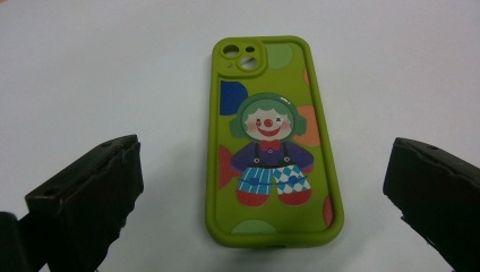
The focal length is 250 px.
> Grasp planning: width of the green rubbery phone case @ column 274, row 207?
7.4 cm.
> Find the depth of the green rubbery phone case @ column 274, row 207.
13.5 cm.
